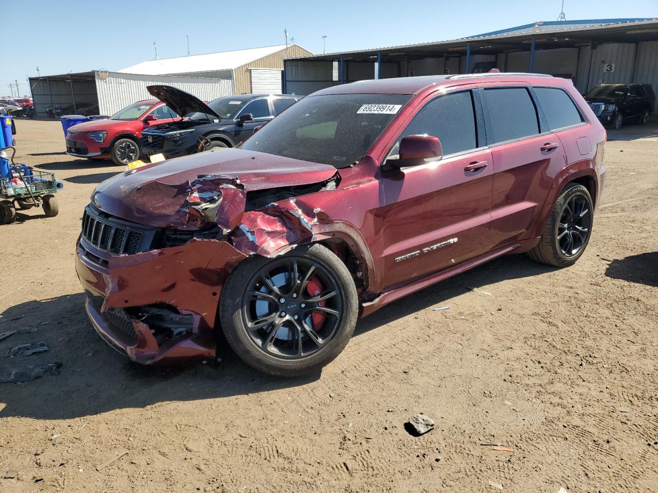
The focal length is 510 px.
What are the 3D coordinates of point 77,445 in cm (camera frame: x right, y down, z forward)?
(-134, 107, 271)

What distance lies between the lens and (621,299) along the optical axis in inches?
175

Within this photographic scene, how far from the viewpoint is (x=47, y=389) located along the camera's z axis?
3.21 m

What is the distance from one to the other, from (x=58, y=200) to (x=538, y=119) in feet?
27.5

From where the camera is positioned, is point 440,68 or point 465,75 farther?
point 440,68

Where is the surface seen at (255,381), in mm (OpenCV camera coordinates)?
(-473, 872, 3271)

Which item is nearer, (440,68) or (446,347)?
(446,347)

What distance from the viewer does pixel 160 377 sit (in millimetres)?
3314

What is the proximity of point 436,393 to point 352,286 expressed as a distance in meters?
0.84

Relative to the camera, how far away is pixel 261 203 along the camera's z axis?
10.4 feet

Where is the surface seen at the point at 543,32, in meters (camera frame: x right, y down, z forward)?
(9.75, -9.75, 23.05)

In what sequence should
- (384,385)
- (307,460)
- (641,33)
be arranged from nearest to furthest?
(307,460)
(384,385)
(641,33)

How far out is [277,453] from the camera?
265 cm

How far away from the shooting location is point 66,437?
9.10 feet

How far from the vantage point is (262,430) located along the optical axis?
2822 millimetres

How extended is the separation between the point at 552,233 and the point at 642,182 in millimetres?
6072

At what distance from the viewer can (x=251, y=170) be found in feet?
10.9

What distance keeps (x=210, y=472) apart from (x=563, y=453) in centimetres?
180

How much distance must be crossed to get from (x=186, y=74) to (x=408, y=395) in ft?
165

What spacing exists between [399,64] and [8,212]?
115 ft

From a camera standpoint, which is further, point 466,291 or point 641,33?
point 641,33

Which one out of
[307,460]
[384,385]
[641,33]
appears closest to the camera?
[307,460]

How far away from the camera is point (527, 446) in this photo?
2.67m
